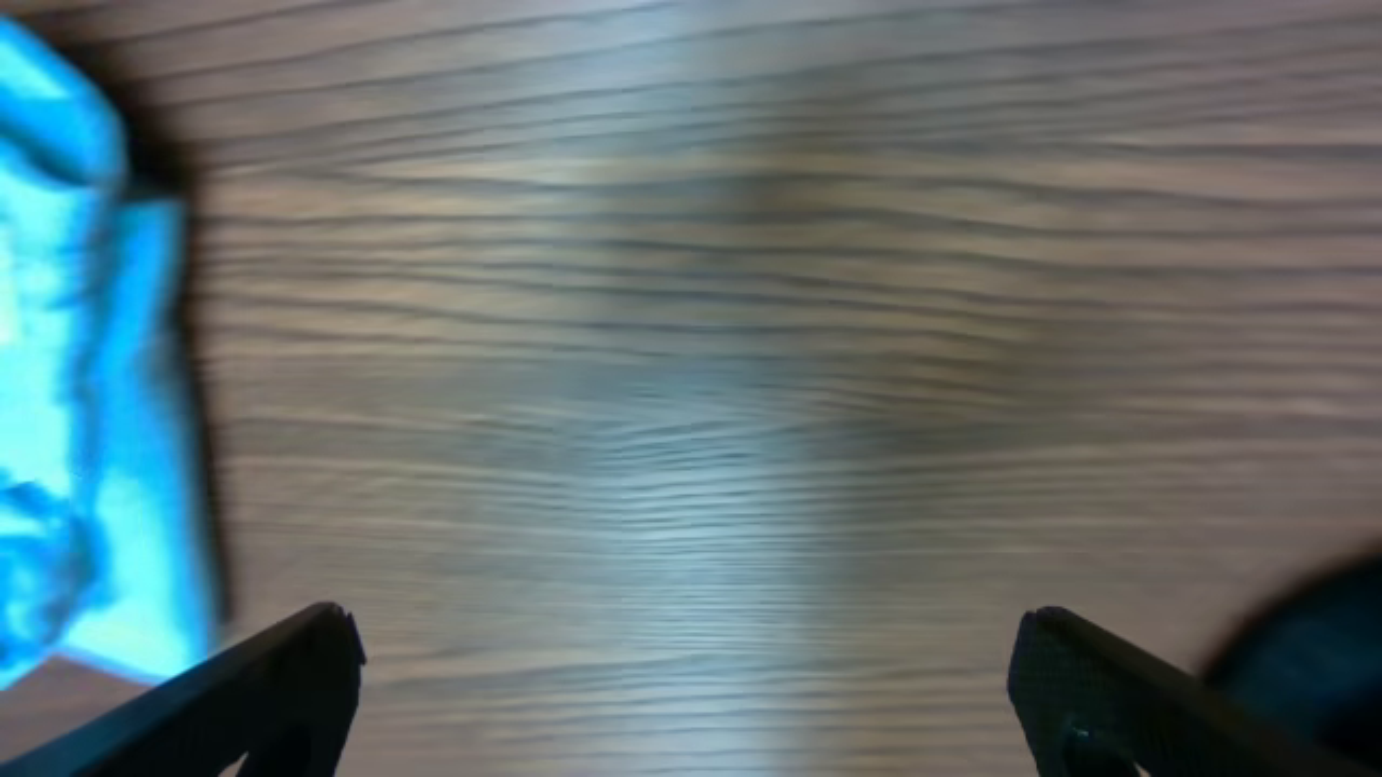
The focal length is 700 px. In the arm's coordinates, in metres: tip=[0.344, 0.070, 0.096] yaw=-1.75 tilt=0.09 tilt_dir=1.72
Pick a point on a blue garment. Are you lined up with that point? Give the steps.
Blue garment: pixel (109, 594)
Spot straight below the gripper: (718, 347)
Offset right in the picture ≈ -0.177 m
Offset up in the picture ≈ -0.075 m
Picture right, in the arm's axes = (cos(yaw), sin(yaw)) = (cos(-1.75), sin(-1.75)) = (-0.178, -0.984)
Picture up, in the arm's axes = (-sin(yaw), cos(yaw)) = (0.984, -0.178)
Move = offset right × picture right + offset up × picture up = -0.177 × (-0.178, -0.984) + (-0.075) × (0.984, -0.178) = (-0.042, 0.188) m
New position = tip + move = (0.344, 0.070) + (-0.042, 0.188) = (0.302, 0.258) m
Length of the move = √((-0.042)² + 0.188²) = 0.193 m
Lined up (within 0.02 m)? 0.193 ≥ 0.02, so no
